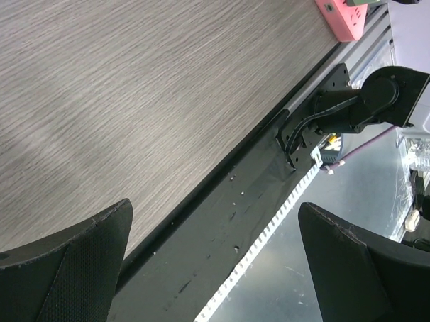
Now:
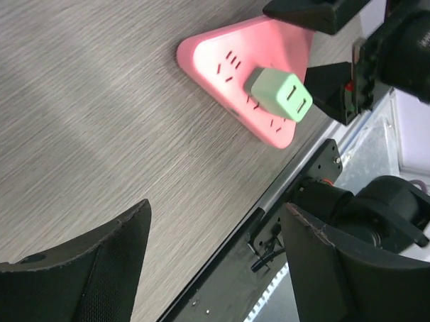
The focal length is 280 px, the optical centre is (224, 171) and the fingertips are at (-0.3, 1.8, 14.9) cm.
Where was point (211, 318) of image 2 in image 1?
[246, 201]
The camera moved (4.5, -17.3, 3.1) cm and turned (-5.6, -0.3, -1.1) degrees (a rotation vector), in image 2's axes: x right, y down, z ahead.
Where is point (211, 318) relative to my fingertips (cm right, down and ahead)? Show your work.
Match in image 1: (246, 201)
Lens distortion: small
Without the rotation = (246, 201) rotated by (5.6, 0.3, 1.1) degrees = (247, 174)
Shift in y = 174 − 318 = -144 px
Pixels from centre = 174 − 171 = 3 px
Depth = (focal length × move down − pixels from centre × move ahead) / shift = (280 × (-17.3) − 3 × 3.1) / (-144) = (-4844 − 9.3) / (-144) = -4853.3 / (-144) = 33.7 cm
Right of the camera ≈ -1.5 cm
Down from the camera ≈ 17.9 cm
From the fingertips = (right, down, depth) − fingertips = (-1.5, 17.9, 33.7) − (-0.3, 1.8, 14.9) = (-1.2, 16.1, 18.8) cm
Between the fingers? no
